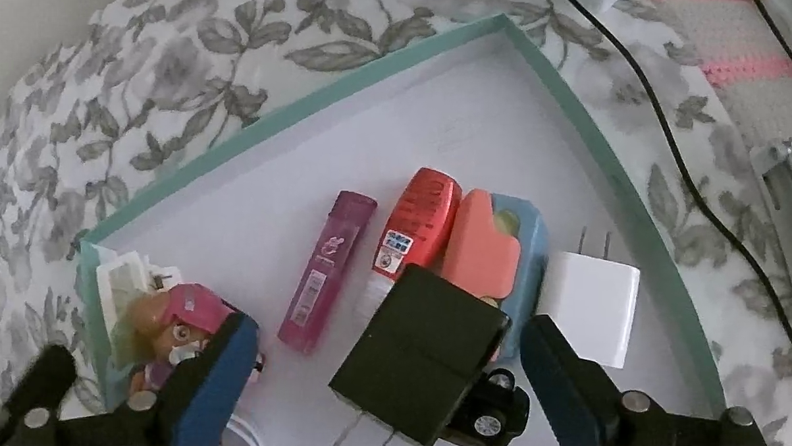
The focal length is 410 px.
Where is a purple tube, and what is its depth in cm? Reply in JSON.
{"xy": [302, 327], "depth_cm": 17.4}
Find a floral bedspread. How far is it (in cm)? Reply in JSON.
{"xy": [280, 3], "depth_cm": 25.3}
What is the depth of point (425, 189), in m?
0.172
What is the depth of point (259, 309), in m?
0.192
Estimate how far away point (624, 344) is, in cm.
12.9
